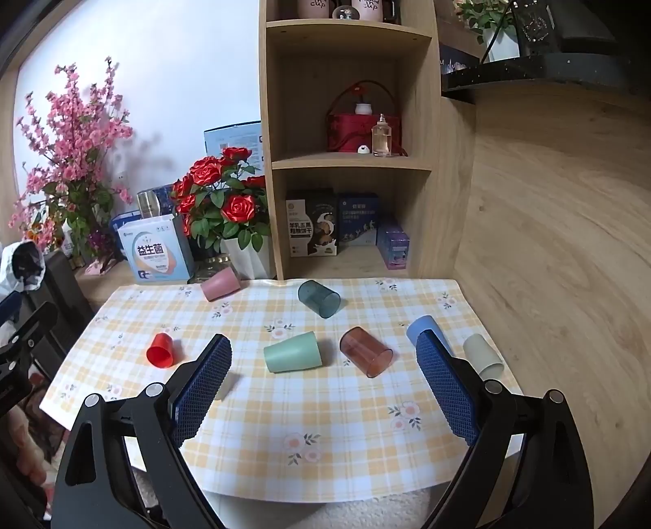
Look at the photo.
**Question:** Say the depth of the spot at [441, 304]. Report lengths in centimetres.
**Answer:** approx. 63.9 cm

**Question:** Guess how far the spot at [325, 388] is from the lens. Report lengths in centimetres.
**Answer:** approx. 44.4 cm

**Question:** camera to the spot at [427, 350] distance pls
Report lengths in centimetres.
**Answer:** approx. 9.9 cm

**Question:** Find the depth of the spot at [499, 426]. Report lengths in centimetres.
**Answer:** approx. 4.9 cm

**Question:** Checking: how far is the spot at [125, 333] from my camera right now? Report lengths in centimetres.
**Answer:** approx. 54.7 cm

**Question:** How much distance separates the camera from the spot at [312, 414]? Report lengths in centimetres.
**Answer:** approx. 39.5 cm

